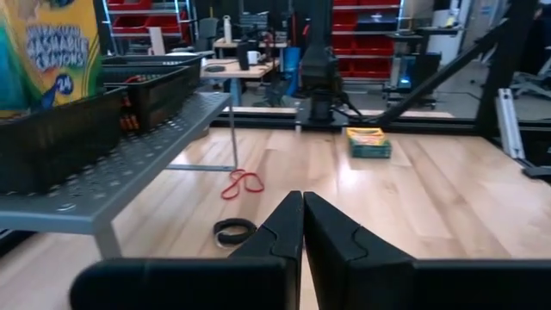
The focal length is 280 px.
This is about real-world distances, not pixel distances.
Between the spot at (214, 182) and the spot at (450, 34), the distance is 386.6 centimeters.
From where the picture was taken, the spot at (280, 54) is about 370.3 centimeters away.
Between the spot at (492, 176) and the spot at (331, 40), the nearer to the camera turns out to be the spot at (492, 176).
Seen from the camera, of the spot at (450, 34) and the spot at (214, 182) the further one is the spot at (450, 34).
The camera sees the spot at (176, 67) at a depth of 34.7 centimeters.
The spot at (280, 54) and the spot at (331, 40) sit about 330.2 centimeters from each other.
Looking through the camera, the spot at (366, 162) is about 52.0 centimeters away.
